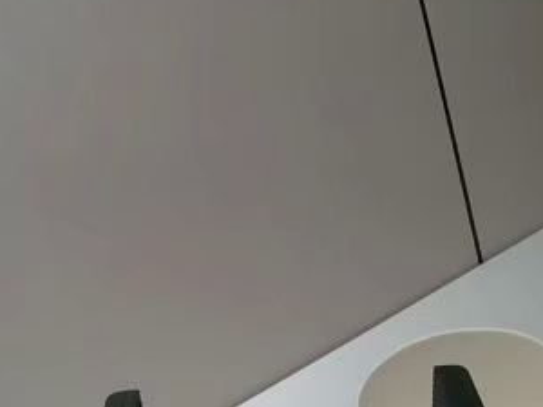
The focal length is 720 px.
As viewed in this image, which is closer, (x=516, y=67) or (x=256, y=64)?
(x=256, y=64)

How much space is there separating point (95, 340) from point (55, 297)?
0.041 metres

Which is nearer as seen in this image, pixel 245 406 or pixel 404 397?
pixel 404 397

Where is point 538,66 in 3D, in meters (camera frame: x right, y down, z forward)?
(0.227, -0.117, 0.604)

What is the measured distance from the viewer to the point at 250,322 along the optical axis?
525mm

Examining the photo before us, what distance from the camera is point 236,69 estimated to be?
1.574 feet

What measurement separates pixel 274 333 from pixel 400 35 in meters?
0.243

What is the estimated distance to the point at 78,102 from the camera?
436 mm

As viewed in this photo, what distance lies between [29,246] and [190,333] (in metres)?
0.130

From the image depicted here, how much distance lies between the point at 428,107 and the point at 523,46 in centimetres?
11.0

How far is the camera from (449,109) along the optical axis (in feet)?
1.870

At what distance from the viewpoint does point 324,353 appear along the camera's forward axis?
22.04 inches

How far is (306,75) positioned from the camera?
505 mm

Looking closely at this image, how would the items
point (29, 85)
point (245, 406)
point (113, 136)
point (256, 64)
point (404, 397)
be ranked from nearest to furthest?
point (404, 397)
point (29, 85)
point (113, 136)
point (256, 64)
point (245, 406)

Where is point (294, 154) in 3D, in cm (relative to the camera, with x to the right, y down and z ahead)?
(1.6, -3.6, 51.4)

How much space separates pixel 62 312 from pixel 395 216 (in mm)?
262

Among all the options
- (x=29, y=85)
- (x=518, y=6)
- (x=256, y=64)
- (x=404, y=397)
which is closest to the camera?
(x=404, y=397)

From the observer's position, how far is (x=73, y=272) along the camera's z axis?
45.6 cm

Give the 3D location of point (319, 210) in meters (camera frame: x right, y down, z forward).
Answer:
(0.035, 0.005, 0.533)

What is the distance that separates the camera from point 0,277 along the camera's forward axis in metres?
0.436

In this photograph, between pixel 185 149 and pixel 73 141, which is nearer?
pixel 73 141

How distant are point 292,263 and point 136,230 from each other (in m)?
0.123

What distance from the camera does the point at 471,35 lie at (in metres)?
0.565
